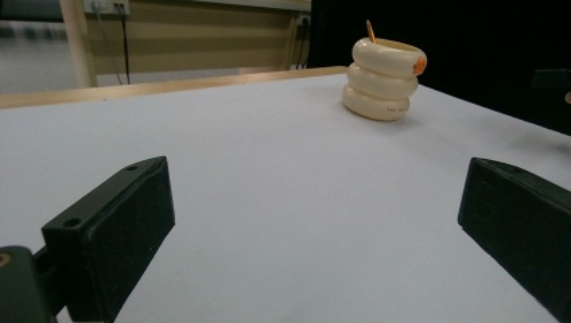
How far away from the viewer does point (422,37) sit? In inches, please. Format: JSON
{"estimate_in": 41.4}
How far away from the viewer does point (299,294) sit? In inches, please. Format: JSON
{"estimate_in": 6.7}
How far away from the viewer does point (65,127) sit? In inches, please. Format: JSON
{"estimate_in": 11.2}
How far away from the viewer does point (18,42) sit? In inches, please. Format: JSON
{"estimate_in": 101.7}
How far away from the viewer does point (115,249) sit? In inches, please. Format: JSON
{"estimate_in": 2.4}
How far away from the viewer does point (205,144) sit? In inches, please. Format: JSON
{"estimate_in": 11.7}
